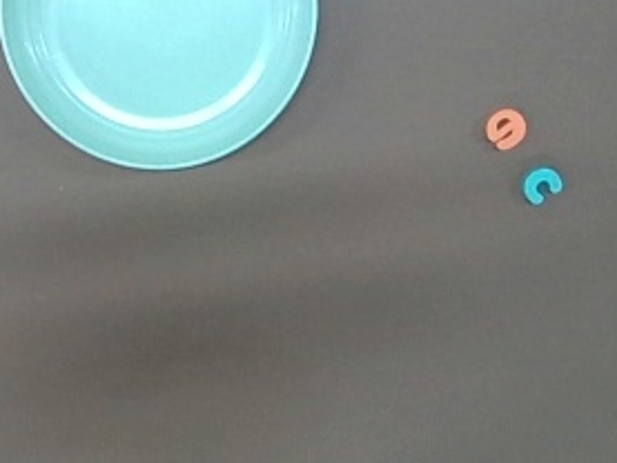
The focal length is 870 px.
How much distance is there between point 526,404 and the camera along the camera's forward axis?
2.098ft

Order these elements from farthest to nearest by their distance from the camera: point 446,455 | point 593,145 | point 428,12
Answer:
point 446,455
point 593,145
point 428,12

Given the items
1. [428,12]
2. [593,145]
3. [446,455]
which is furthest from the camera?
[446,455]

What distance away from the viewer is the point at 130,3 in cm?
52.9

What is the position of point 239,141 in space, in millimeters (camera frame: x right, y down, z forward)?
(-45, -58, 545)

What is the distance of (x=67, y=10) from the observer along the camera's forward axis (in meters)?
0.52

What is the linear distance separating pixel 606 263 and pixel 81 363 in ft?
1.20

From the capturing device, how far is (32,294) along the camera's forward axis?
576 mm

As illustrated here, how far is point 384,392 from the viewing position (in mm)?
625

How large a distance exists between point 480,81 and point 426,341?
0.18 meters

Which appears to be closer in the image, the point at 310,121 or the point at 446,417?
the point at 310,121

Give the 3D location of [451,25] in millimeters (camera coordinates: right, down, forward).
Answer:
(90, -133, 565)

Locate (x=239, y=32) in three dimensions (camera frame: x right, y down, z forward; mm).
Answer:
(-44, -127, 542)

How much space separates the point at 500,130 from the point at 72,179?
28.3 centimetres

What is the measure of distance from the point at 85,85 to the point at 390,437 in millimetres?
324

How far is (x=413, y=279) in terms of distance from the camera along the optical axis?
60.6cm

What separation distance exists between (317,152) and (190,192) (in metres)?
0.09

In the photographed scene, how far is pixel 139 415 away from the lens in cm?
60.8

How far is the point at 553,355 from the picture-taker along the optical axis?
2.075 feet

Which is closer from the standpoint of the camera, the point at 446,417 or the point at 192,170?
the point at 192,170

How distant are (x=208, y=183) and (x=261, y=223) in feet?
0.15

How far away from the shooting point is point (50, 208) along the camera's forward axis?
562 millimetres

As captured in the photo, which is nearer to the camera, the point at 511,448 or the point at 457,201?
the point at 457,201
